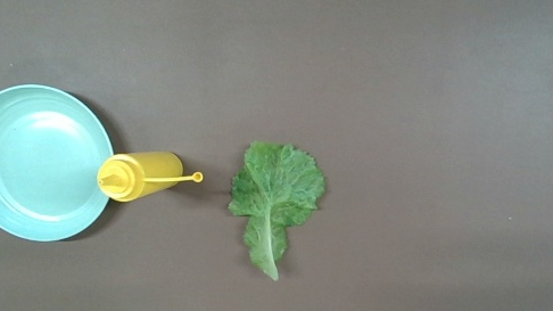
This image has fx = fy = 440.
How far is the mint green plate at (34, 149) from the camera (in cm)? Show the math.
Physical span ≈ 19.8 cm
Edges: (27, 238), (42, 85)
Span in the image = √((42 - 27)² + (238 - 85)²) = 154 px
Distance = focal length × physical span / span in the image = 440 × 19.8 / 154 = 56.6 cm
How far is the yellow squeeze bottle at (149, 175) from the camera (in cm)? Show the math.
Physical span ≈ 4.4 cm
Edges: (143, 152), (154, 192)
Span in the image = √((154 - 143)² + (192 - 152)²) = 41 px
Distance = focal length × physical span / span in the image = 440 × 4.4 / 41 = 47.2 cm
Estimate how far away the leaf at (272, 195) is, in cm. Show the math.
Physical span ≈ 14.1 cm
Edges: (246, 244), (298, 149)
Span in the image = √((298 - 246)² + (244 - 149)²) = 108 px
Distance = focal length × physical span / span in the image = 440 × 14.1 / 108 = 57.4 cm
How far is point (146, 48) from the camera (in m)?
0.557
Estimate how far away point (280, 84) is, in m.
0.559
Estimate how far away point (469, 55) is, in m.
0.548
